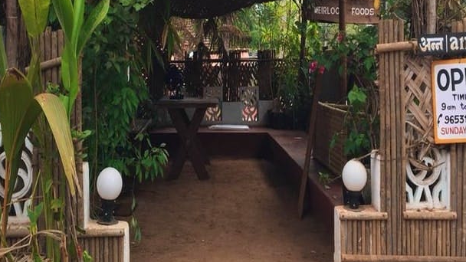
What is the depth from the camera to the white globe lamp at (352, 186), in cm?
341.0
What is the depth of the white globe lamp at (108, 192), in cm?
328.1
